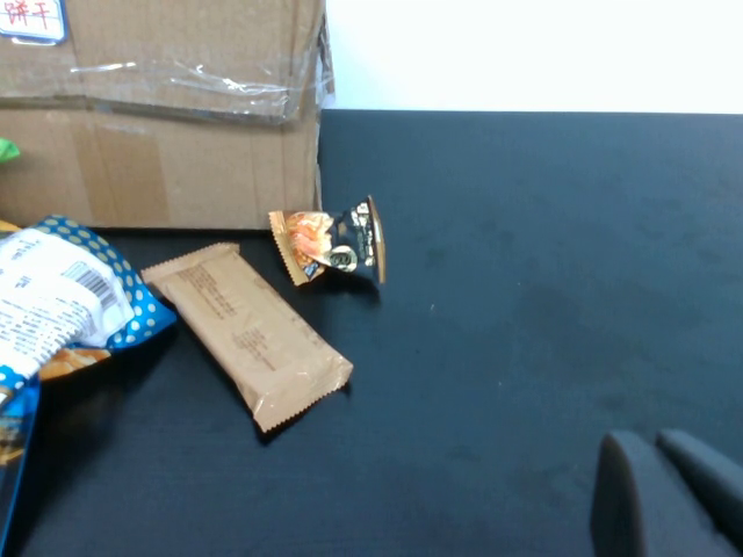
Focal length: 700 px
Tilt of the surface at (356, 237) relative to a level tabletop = 49 degrees
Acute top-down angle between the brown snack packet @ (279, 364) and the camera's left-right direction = 52 degrees
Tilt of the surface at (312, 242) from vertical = 60 degrees
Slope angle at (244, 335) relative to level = 1 degree
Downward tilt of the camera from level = 40 degrees
